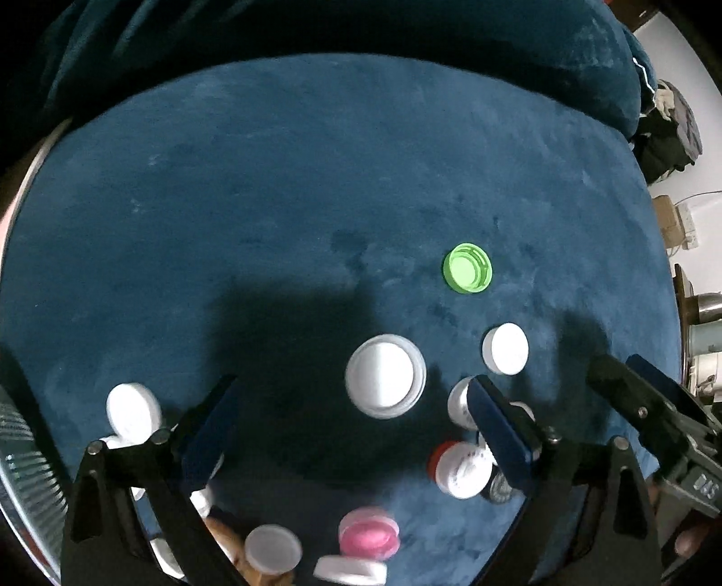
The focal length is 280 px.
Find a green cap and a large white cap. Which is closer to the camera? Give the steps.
Green cap: at (467, 267), depth: about 17.0 cm
Large white cap: at (385, 375), depth: about 14.7 cm
Depths: 14.7 < 17.0
Closer: large white cap
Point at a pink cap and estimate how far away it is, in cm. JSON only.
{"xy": [369, 533], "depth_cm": 10.8}
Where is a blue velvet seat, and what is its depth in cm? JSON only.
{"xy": [315, 180], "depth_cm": 16.4}
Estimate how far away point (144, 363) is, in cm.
11.9
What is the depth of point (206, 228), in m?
0.143
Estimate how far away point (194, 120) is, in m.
0.161
